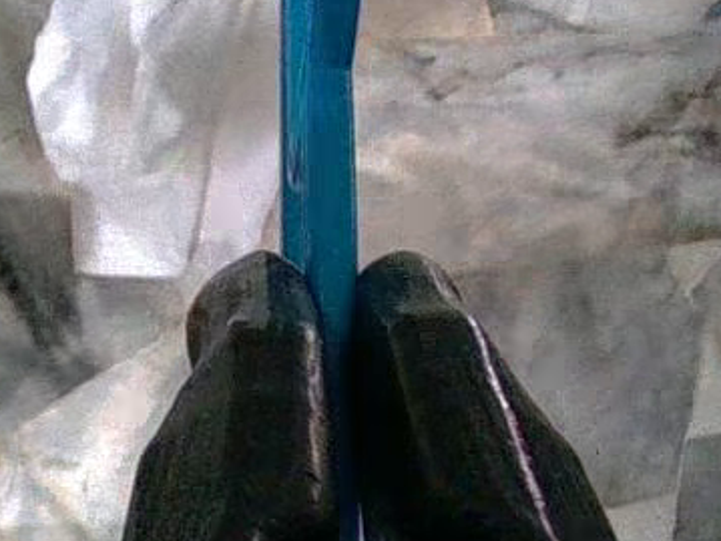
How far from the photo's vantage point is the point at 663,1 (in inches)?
43.94

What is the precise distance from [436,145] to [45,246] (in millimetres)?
459

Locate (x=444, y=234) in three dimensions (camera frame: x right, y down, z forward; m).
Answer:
(0.094, -0.040, 0.948)

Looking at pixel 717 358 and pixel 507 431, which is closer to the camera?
pixel 507 431

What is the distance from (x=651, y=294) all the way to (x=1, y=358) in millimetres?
747

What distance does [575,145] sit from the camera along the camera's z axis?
103.1 centimetres

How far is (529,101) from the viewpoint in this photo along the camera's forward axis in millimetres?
1022

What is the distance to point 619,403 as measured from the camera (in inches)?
38.10

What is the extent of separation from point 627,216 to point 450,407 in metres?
1.020

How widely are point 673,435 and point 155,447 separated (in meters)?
1.005

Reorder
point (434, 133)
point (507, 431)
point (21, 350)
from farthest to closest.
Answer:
point (434, 133)
point (21, 350)
point (507, 431)

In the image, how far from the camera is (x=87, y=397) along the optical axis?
2.511 feet

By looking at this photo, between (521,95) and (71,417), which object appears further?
(521,95)

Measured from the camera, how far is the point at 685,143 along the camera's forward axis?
108.5 cm

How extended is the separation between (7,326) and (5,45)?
294 mm

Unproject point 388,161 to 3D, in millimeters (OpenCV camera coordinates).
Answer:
(30, -123, 943)

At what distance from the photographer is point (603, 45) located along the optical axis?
1.073 metres

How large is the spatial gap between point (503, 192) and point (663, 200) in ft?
0.723

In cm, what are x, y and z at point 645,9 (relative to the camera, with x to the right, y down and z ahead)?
(36.7, -33.8, 110.5)

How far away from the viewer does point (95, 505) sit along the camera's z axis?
0.747m

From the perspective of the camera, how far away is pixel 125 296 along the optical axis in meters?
0.798

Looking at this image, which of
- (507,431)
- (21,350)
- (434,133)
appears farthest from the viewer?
(434,133)
